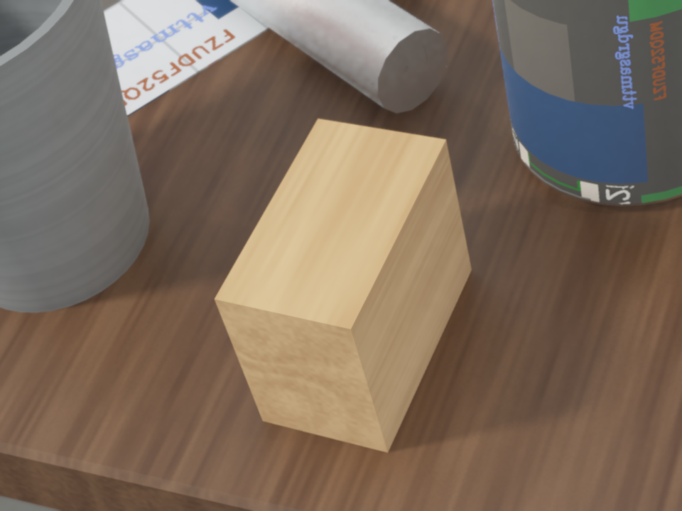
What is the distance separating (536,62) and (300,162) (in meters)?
0.064

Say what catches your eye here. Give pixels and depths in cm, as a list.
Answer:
- block [348,282]: 34.8 cm

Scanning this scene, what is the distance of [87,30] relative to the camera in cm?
37.4

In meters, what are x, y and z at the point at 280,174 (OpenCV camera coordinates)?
(-0.017, -0.024, 0.446)

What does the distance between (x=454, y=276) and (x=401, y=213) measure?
43 millimetres

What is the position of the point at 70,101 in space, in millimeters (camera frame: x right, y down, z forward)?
(-66, -38, 377)

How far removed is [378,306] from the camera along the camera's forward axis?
352 mm

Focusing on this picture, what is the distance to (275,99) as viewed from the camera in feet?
1.535

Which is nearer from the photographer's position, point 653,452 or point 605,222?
point 653,452

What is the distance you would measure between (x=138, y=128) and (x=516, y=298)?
139 mm

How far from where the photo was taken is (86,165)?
394 millimetres

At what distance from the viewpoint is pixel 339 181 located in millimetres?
370

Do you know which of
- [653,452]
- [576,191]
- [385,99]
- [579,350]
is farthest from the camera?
[385,99]

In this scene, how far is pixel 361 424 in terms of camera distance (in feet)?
1.214

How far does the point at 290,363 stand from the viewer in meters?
0.361

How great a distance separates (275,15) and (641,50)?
13.8 centimetres

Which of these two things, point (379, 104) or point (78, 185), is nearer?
point (78, 185)

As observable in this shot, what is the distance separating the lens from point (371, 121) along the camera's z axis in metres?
0.453
